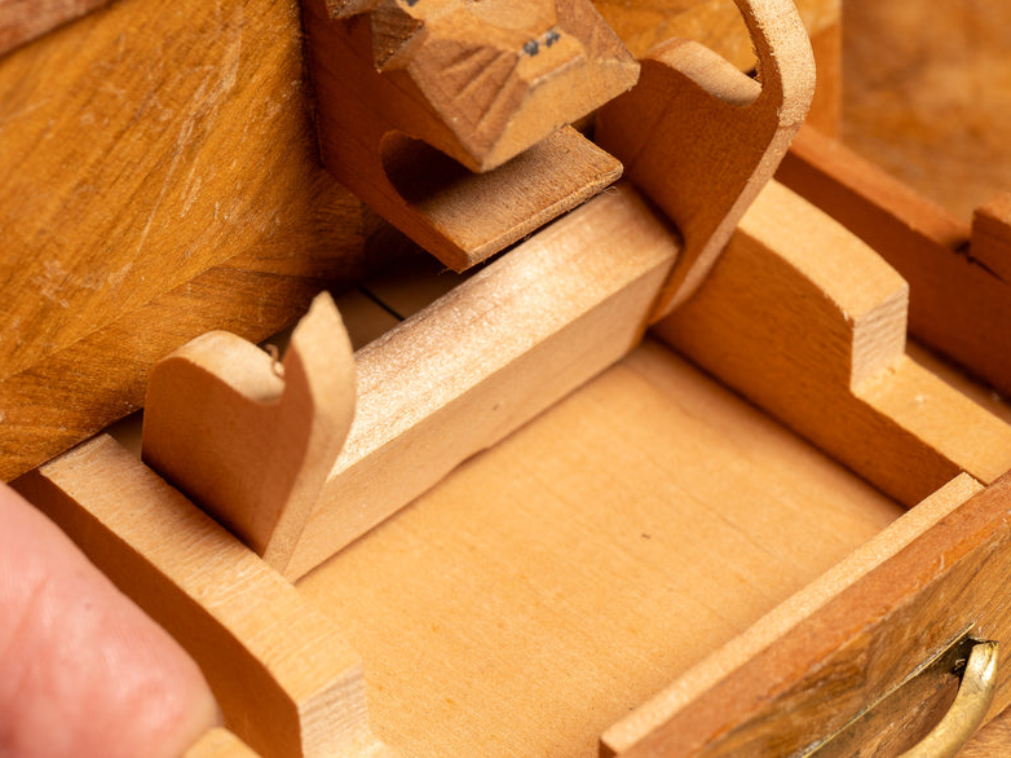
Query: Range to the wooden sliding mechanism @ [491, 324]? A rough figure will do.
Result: 25 cm
